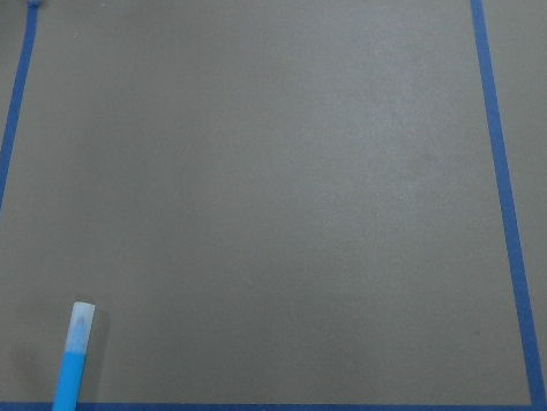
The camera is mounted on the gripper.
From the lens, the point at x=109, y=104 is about 452 mm away.
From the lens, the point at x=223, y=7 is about 483 mm away.
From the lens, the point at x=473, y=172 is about 415 mm away.
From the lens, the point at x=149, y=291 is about 391 mm away.
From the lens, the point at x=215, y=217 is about 411 mm away.
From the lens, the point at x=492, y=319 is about 374 mm away.
